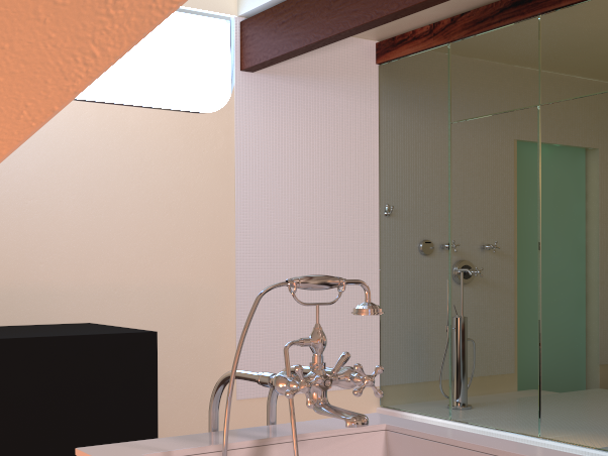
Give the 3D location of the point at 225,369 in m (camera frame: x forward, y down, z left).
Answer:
(5.18, 0.83, 0.46)

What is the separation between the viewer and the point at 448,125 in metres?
5.34

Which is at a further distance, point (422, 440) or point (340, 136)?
point (340, 136)

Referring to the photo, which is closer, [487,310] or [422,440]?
[422,440]

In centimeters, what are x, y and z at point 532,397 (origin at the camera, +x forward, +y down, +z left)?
(472, 91, -122)

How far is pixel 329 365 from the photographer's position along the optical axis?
18.3 feet

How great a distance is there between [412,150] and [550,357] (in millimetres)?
1627

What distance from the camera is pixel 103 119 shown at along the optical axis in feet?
15.9

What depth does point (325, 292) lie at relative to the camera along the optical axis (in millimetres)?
5586

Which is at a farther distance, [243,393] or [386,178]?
[386,178]

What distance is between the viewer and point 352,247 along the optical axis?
5.72m

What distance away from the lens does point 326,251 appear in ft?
18.4

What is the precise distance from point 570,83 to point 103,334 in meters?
2.65

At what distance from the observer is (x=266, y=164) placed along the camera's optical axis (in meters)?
5.39

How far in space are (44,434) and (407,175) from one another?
2.95 meters

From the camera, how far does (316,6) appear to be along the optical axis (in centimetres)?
470

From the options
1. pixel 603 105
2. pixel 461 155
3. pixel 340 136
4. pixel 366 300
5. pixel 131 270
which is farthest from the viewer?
pixel 340 136

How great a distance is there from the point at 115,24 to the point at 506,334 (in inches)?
178

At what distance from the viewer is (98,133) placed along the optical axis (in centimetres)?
483

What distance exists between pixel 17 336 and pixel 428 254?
271 cm

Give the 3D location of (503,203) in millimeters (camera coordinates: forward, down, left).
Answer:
(4933, -135, -1098)

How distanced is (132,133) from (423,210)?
1.80m

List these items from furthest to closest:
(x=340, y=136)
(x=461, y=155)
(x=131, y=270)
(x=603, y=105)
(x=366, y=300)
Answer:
(x=340, y=136)
(x=461, y=155)
(x=131, y=270)
(x=603, y=105)
(x=366, y=300)
